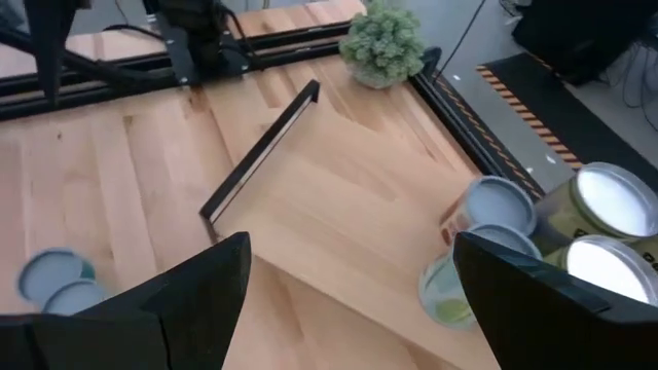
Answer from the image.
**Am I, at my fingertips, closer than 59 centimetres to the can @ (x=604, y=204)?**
yes

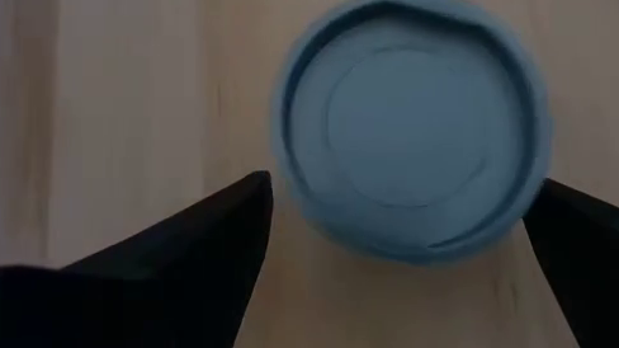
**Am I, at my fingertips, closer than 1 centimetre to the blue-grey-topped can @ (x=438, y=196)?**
no

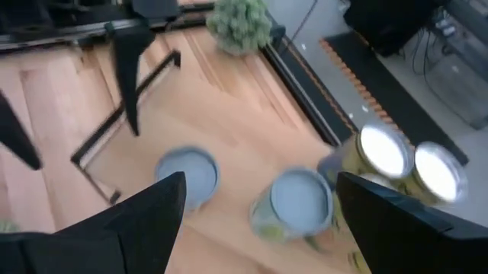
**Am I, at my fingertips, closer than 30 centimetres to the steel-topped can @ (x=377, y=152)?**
yes

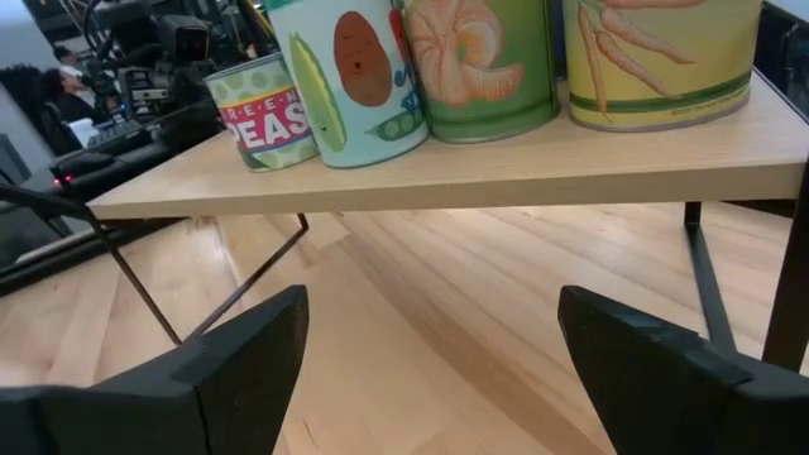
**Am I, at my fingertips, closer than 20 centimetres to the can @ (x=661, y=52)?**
yes

